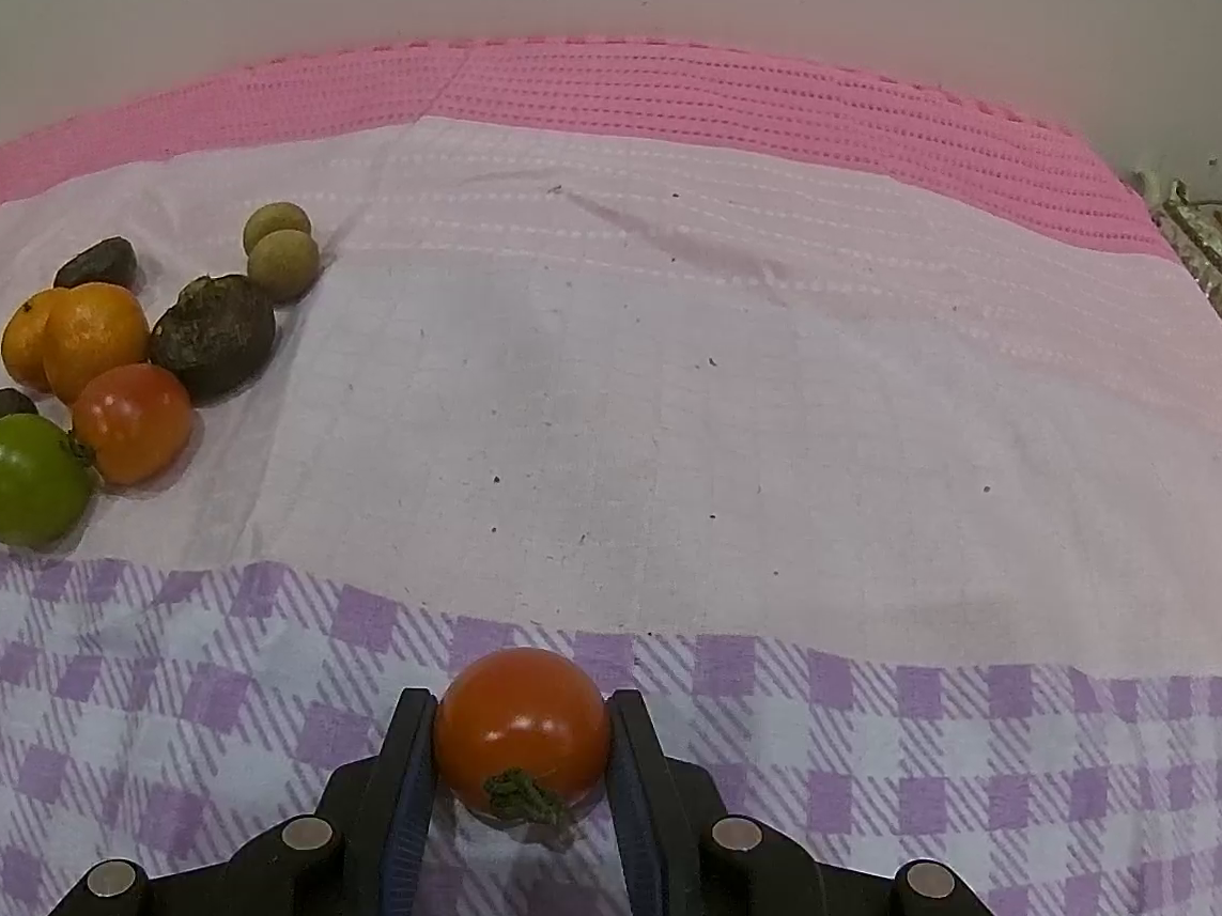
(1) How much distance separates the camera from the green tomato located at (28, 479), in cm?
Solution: 13.4 centimeters
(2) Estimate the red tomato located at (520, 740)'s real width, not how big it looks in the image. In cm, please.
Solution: 2.9 centimeters
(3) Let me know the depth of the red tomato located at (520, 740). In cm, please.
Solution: 10.1 centimeters
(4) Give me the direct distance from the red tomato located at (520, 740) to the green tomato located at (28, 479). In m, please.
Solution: 0.137 meters
